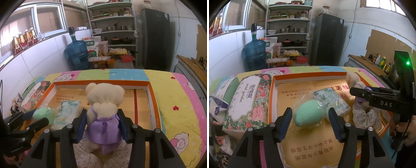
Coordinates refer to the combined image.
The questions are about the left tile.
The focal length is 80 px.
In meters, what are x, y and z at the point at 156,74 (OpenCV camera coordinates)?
(0.191, -0.055, 0.230)

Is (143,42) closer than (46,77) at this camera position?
No

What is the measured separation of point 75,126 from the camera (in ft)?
0.256

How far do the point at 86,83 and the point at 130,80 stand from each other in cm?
11.3

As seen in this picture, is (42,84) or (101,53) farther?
(101,53)

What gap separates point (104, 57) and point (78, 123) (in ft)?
2.878

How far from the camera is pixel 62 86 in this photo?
0.240 m

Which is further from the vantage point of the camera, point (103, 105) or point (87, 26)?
point (87, 26)

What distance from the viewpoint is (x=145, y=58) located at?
145.9 cm

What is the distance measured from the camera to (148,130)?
68mm

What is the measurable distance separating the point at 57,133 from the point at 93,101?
6.5 cm

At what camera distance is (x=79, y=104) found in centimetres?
15.8

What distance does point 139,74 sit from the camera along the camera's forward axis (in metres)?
0.244

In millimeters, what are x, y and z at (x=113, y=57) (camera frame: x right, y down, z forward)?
(155, -496, 1107)

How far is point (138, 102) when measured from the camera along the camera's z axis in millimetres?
161

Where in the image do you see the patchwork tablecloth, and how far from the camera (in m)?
(168, 98), 0.152 m

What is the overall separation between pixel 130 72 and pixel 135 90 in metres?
0.101

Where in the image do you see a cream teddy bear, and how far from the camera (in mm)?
(105, 95), 110 mm

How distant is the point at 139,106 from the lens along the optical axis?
0.153 meters
